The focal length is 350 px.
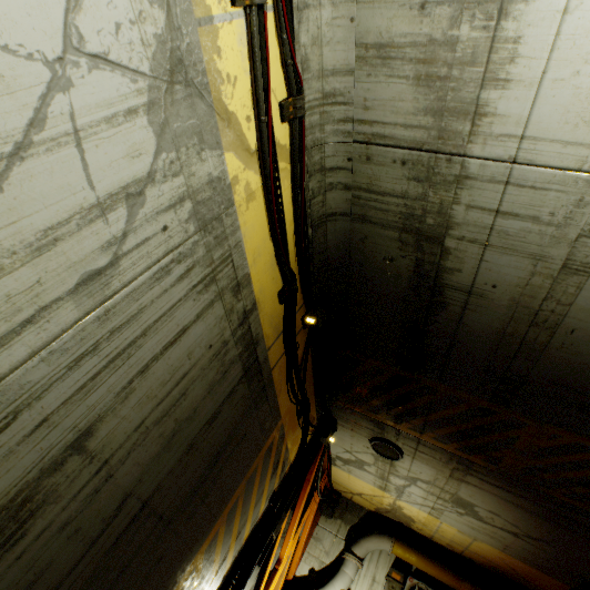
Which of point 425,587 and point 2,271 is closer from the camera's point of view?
point 2,271

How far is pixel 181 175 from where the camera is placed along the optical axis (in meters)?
2.65

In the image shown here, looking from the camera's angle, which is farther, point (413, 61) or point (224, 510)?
point (224, 510)

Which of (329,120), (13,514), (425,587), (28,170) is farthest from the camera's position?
(425,587)

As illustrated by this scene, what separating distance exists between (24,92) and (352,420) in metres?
8.34

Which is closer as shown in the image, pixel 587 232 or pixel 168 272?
pixel 168 272

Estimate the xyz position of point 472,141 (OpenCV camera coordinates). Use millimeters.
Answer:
(1822, -1570, 3538)

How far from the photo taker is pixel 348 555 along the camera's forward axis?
34.3ft

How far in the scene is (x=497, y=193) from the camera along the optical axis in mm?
3721

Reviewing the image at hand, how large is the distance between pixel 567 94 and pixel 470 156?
896 mm

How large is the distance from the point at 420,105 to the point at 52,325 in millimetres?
3730

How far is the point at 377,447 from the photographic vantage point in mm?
8615

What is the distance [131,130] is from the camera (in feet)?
7.29

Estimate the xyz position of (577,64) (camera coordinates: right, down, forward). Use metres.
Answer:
(2.32, -1.89, 2.81)

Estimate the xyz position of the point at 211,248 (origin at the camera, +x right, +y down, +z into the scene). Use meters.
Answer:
(-0.73, -0.41, 3.17)

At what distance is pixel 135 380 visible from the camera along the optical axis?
9.36 ft

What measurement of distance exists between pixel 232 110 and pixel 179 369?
2272 millimetres

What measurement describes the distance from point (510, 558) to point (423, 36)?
11715 millimetres

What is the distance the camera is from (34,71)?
5.68ft

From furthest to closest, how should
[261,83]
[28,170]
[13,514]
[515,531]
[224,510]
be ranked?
[515,531] → [224,510] → [261,83] → [13,514] → [28,170]

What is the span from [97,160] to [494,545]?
11.8m

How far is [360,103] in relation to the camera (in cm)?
388

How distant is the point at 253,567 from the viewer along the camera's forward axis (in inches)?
270
